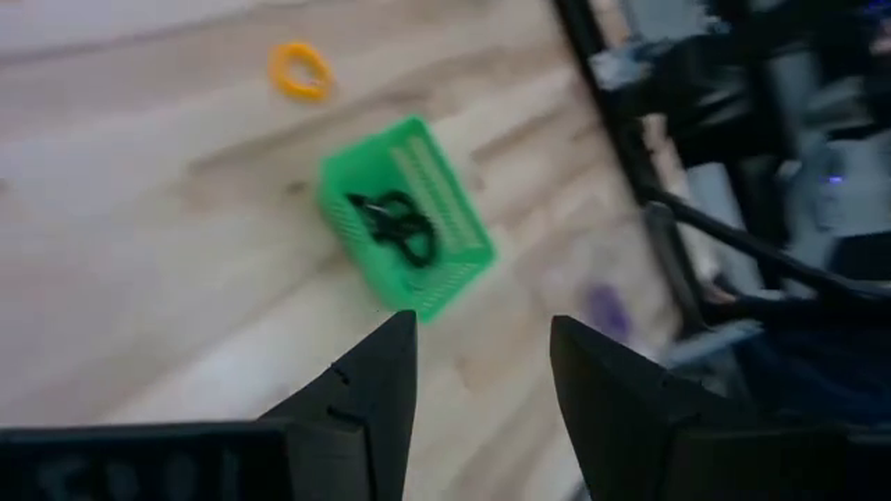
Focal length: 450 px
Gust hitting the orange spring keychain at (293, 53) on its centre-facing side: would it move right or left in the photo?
left
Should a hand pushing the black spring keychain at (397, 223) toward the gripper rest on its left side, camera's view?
yes
